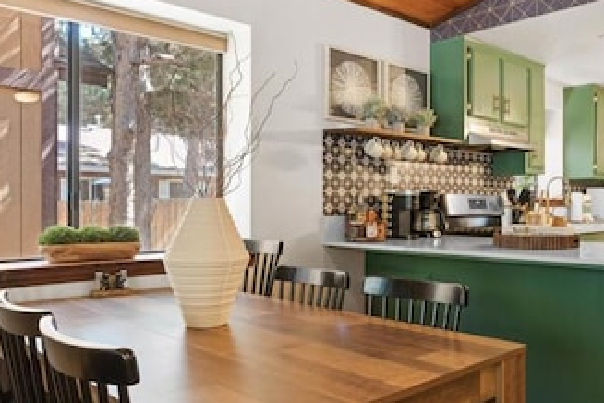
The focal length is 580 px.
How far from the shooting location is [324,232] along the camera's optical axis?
11.6ft

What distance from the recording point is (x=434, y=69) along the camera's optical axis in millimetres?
4003

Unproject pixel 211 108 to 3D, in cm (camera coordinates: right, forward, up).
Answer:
(-47, 336, 50)

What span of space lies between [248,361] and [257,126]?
2.02 m

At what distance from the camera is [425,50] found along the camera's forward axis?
4035mm

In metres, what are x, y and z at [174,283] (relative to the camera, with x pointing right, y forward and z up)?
(-0.37, 1.82, -0.25)

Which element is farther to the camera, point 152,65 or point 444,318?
point 152,65

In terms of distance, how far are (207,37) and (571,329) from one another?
2.36m

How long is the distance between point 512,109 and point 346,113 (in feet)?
4.47

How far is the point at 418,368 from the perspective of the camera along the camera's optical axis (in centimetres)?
128

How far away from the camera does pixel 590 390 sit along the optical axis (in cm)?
234

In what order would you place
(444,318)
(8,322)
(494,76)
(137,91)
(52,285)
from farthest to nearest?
(494,76) → (137,91) → (52,285) → (444,318) → (8,322)

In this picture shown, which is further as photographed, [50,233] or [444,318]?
[50,233]

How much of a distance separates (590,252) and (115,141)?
2.34 meters

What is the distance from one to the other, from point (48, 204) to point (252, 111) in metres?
1.07

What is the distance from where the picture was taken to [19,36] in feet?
9.27

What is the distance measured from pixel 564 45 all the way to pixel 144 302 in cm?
320

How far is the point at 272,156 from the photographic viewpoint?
10.9 feet

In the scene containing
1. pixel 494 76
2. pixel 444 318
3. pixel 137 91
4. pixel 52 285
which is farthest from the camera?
pixel 494 76

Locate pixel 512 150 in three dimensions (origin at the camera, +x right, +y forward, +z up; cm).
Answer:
(167, 440, 40)

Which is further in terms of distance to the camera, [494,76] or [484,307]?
[494,76]

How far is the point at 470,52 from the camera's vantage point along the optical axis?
3.86m

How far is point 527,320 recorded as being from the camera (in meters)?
2.60
